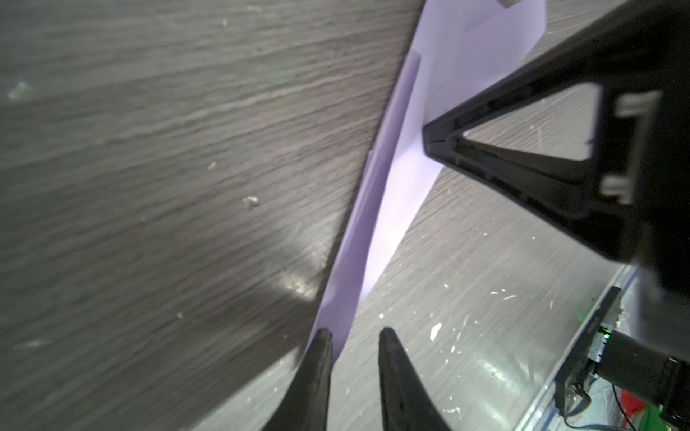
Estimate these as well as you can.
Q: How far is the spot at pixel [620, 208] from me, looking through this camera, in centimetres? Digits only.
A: 6.7
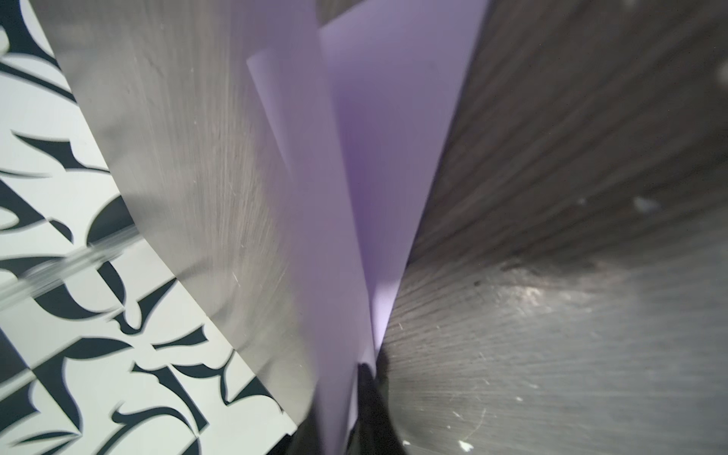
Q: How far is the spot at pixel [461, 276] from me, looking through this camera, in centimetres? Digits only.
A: 8.7
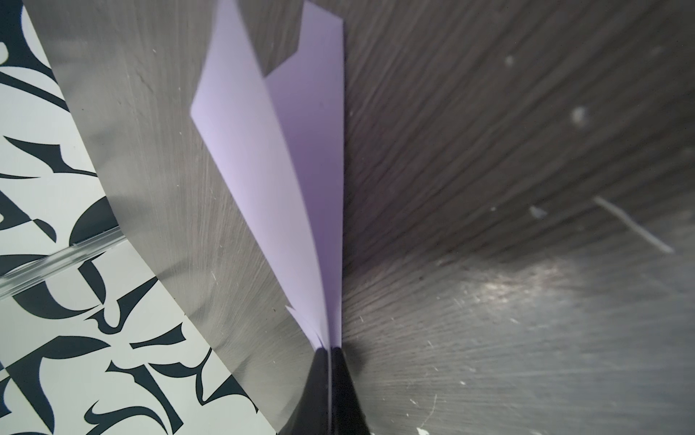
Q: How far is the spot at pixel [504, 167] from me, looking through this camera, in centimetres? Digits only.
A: 6.1
